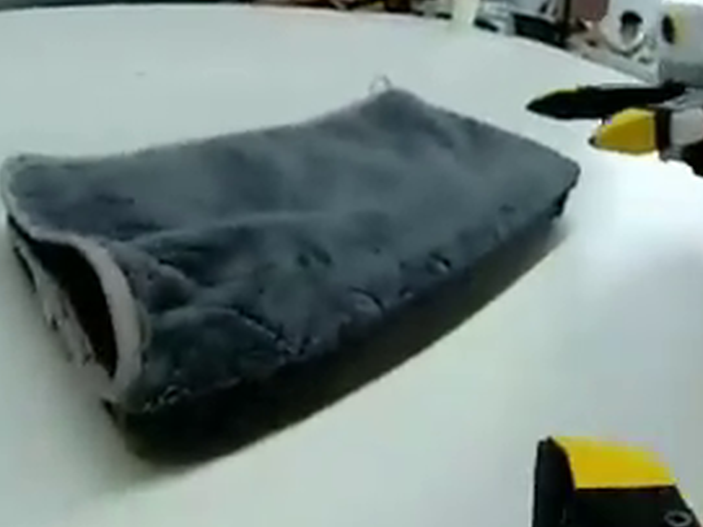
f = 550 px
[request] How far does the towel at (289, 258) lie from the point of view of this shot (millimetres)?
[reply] 203 millimetres.
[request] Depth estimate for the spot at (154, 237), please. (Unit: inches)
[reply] 7.4 inches.
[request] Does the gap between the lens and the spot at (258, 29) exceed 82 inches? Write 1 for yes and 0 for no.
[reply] 0
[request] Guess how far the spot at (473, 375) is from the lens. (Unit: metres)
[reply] 0.233 metres.
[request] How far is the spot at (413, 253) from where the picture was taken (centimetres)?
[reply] 24.2 centimetres.
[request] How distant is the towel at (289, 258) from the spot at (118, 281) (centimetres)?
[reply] 6.9 centimetres.
